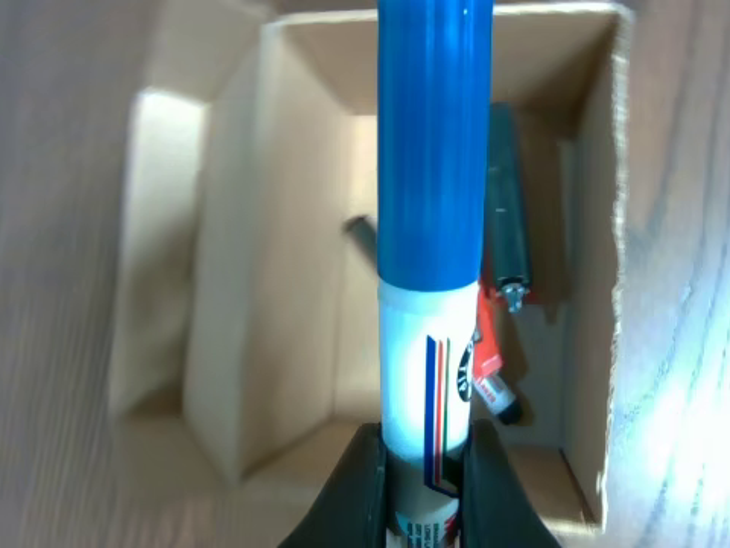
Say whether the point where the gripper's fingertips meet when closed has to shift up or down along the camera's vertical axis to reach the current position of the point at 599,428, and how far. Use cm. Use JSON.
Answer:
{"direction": "down", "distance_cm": 2.4}

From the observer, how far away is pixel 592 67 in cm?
21.6

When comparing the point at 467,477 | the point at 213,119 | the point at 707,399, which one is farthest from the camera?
the point at 213,119

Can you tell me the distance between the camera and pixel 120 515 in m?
0.328

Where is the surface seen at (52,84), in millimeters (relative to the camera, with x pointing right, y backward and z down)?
(-219, -370, -134)

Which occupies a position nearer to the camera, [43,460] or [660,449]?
[660,449]

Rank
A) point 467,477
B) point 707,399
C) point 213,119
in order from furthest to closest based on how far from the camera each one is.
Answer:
point 213,119
point 707,399
point 467,477

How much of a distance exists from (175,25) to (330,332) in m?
0.233

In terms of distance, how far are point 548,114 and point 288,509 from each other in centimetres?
27.6

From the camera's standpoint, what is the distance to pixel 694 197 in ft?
0.817

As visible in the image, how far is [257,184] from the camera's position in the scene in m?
0.216

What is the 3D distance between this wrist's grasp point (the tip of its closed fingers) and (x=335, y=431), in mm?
194

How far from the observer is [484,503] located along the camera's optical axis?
0.063 metres

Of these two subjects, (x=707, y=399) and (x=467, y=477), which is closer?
(x=467, y=477)

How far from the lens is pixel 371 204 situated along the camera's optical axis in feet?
0.978

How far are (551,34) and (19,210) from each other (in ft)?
1.198

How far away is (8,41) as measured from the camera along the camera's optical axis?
0.383m

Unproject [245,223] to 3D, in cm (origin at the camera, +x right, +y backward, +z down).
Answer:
(-5.1, -22.0, -2.2)

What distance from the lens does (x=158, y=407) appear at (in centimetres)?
32.7

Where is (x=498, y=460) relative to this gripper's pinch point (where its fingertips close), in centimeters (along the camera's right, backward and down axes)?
(1.2, 1.9, -0.5)

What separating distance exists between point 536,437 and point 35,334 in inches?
13.14

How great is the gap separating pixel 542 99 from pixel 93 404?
337mm

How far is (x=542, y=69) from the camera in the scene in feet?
0.746

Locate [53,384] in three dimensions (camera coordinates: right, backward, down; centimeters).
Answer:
(-20.6, -35.0, 7.4)

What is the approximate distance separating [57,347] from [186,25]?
0.764 ft

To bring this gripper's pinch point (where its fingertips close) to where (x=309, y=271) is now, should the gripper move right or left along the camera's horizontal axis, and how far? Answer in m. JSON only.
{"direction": "left", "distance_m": 0.037}

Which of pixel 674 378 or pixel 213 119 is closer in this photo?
pixel 674 378
